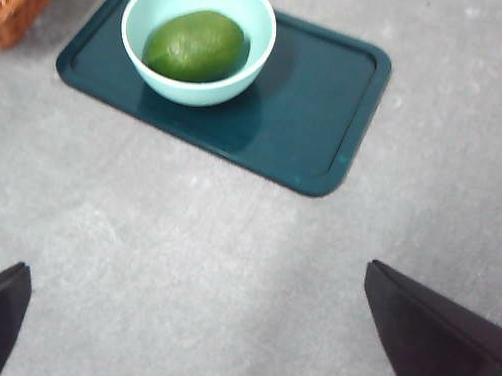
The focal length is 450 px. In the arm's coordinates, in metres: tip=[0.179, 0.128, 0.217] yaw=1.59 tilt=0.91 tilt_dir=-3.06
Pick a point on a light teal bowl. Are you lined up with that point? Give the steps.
Light teal bowl: at (255, 11)
Going straight down, the gripper lands at: (218, 372)
Offset right in the picture ≈ 0.035 m
Offset up in the picture ≈ 0.263 m
Picture right, in the arm's axes = (cos(yaw), sin(yaw)) = (cos(1.59), sin(1.59)) = (-0.019, 1.000)
Picture up, in the arm's axes = (-sin(yaw), cos(yaw)) = (-1.000, -0.019)
Move = offset right · picture right + offset up · picture up = 0.035 · (-0.019, 1.000) + 0.263 · (-1.000, -0.019) = (-0.264, 0.030) m
Goal = tip + move = (0.179, 0.128) + (-0.264, 0.030) = (-0.085, 0.158) m
Distance to move = √((-0.264)² + 0.030²) = 0.266 m
Lined up (within 0.02 m)? 0.266 ≥ 0.02, so no
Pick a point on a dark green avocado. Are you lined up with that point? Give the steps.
Dark green avocado: at (195, 46)
Going straight down, the gripper lands at: (218, 372)
Offset right in the picture ≈ -0.014 m
Offset up in the picture ≈ 0.222 m
Picture right, in the arm's axes = (cos(yaw), sin(yaw)) = (cos(1.59), sin(1.59)) = (-0.019, 1.000)
Picture up, in the arm's axes = (-sin(yaw), cos(yaw)) = (-1.000, -0.019)
Move = offset right · picture right + offset up · picture up = -0.014 · (-0.019, 1.000) + 0.222 · (-1.000, -0.019) = (-0.222, -0.018) m
Goal = tip + move = (0.179, 0.128) + (-0.222, -0.018) = (-0.043, 0.110) m
Distance to move = √((-0.222)² + (-0.018)²) = 0.223 m
Lined up (within 0.02 m)? 0.223 ≥ 0.02, so no
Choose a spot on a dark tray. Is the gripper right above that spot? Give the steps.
Dark tray: at (321, 119)
Going straight down, the gripper lands at: (218, 372)
Offset right in the picture ≈ 0.089 m
Offset up in the picture ≈ 0.194 m
Picture right, in the arm's axes = (cos(yaw), sin(yaw)) = (cos(1.59), sin(1.59)) = (-0.019, 1.000)
Picture up, in the arm's axes = (-sin(yaw), cos(yaw)) = (-1.000, -0.019)
Move = offset right · picture right + offset up · picture up = 0.089 · (-0.019, 1.000) + 0.194 · (-1.000, -0.019) = (-0.196, 0.085) m
Goal = tip + move = (0.179, 0.128) + (-0.196, 0.085) = (-0.017, 0.213) m
Distance to move = √((-0.196)² + 0.085²) = 0.214 m
Lined up (within 0.02 m)? 0.214 ≥ 0.02, so no
